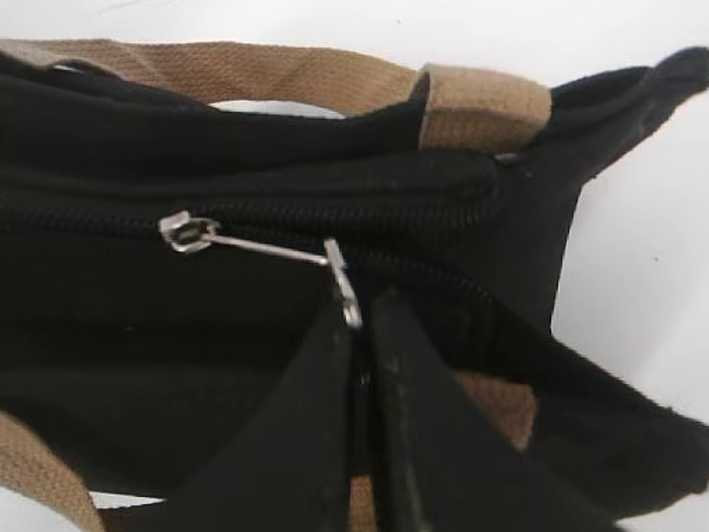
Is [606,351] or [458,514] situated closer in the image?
[458,514]

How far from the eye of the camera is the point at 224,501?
67 millimetres

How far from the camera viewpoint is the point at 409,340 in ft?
0.33

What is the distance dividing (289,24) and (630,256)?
0.21 metres

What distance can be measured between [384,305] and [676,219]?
0.26 m

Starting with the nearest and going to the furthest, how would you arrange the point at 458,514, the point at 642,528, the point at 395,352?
the point at 458,514 < the point at 395,352 < the point at 642,528

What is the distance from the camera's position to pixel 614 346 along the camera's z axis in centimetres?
31.9

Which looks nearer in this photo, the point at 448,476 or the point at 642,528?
the point at 448,476

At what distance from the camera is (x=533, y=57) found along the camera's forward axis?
0.34m

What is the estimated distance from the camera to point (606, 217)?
0.33 meters

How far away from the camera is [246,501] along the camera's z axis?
6.7 centimetres

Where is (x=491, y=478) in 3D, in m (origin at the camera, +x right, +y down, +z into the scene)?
(0.014, 0.021, 0.071)

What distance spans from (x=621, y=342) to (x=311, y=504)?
283 mm

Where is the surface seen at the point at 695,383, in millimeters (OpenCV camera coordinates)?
(154, 53, 313)

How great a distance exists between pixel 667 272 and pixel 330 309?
0.843 ft

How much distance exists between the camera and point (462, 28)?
353 mm

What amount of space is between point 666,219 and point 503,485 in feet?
0.95

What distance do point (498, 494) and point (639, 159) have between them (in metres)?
0.30

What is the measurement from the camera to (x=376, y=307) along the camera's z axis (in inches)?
4.50

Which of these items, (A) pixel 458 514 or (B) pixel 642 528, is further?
(B) pixel 642 528

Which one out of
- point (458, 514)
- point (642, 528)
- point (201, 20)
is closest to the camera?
point (458, 514)

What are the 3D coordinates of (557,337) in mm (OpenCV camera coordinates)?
(95, 33, 322)

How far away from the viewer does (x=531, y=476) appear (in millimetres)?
71
